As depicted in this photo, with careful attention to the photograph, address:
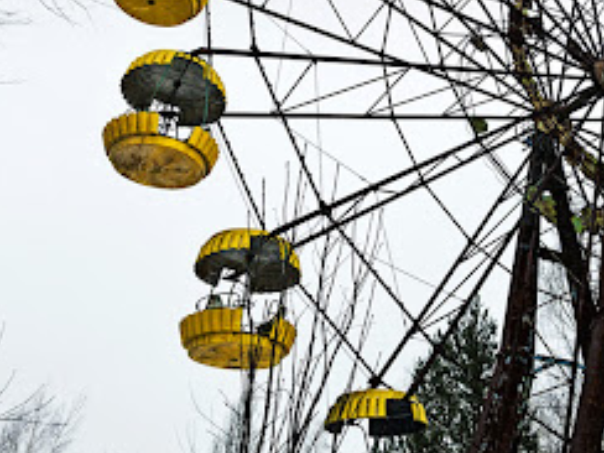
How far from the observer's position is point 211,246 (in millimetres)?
7702

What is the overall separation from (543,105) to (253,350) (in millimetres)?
8457

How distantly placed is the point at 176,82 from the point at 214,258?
1772 millimetres

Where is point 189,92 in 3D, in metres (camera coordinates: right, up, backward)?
(-0.91, 1.15, -6.96)

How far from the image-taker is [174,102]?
706 centimetres

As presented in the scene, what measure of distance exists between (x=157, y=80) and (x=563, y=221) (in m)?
6.86

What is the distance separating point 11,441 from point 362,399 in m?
29.9

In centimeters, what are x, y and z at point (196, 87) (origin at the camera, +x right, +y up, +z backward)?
(-84, 119, -691)

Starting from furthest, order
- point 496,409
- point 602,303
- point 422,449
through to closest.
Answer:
1. point 422,449
2. point 496,409
3. point 602,303

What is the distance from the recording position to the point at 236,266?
770cm

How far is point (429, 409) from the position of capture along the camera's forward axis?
64.5 feet

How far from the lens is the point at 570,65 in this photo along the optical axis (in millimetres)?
10504

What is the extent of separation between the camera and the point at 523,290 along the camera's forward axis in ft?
34.9

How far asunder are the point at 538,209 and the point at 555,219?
43 centimetres

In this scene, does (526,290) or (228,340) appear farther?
(526,290)

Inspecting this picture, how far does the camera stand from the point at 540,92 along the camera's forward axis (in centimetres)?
1120

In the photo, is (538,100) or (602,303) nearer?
(602,303)

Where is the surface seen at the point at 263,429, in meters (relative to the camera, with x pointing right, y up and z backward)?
(-0.14, -0.80, -2.96)

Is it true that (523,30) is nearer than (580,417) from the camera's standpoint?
No

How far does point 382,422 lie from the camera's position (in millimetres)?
8285

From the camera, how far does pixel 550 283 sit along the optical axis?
21.7 m

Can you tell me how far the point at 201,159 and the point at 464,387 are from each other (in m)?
15.0

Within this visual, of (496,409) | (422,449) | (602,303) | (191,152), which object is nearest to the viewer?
(191,152)
